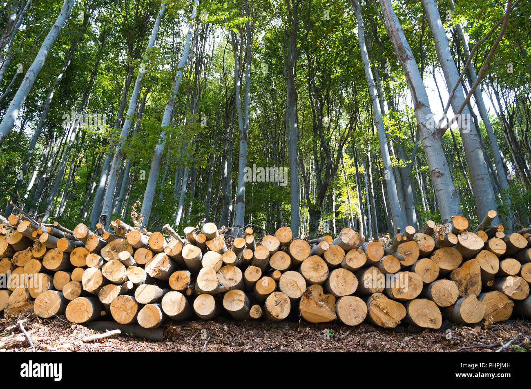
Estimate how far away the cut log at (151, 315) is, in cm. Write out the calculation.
Opposite edges: (137, 316), (166, 316)
True span ≈ 31.4 cm
Apparent span = 166 − 137 = 29 px
Focal length ≈ 260 px
Distance = focal length × true span ÷ apparent span = 260 × 31.4 ÷ 29 = 281.5 cm
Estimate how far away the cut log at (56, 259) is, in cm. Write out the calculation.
Opposite edges: (42, 263), (70, 263)
True span ≈ 36.3 cm
Apparent span = 70 − 42 = 28 px
Distance = focal length × true span ÷ apparent span = 260 × 36.3 ÷ 28 = 337.1 cm
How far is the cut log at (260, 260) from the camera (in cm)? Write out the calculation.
Opposite edges: (259, 245), (262, 272)
True span ≈ 32.9 cm
Apparent span = √((262 − 259)² + (272 − 245)²) = 27 px
Distance = focal length × true span ÷ apparent span = 260 × 32.9 ÷ 27 = 316.8 cm
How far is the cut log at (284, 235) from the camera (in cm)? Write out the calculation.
Opposite edges: (284, 226), (284, 245)
True span ≈ 23.7 cm
Apparent span = 245 − 226 = 19 px
Distance = focal length × true span ÷ apparent span = 260 × 23.7 ÷ 19 = 324.3 cm
